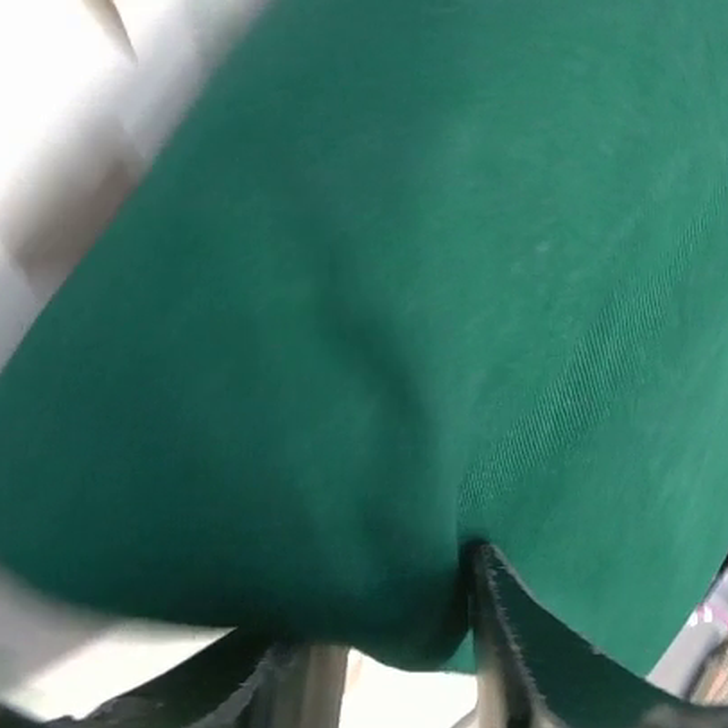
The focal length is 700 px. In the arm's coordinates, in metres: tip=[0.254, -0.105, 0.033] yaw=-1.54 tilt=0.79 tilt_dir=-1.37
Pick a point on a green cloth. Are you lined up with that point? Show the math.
Green cloth: pixel (513, 273)
Spot straight below the gripper: (412, 551)
Offset right in the picture ~ 0.030 m
Offset up in the picture ~ 0.052 m
Picture right, in the arm's axes = (cos(yaw), sin(yaw)) = (cos(-1.54), sin(-1.54)) = (0.031, -1.000)
Picture up, in the arm's axes = (-sin(yaw), cos(yaw)) = (1.000, 0.031)
Move = offset right * picture right + offset up * picture up = 0.030 * (0.031, -1.000) + 0.052 * (1.000, 0.031) = (0.053, -0.028) m
Goal = tip + move = (0.254, -0.105) + (0.053, -0.028) = (0.307, -0.133) m
Length of the move = sqrt(0.053**2 + (-0.028)**2) = 0.060 m
Lined up (within 0.02 m)? 0.060 >= 0.02, so no
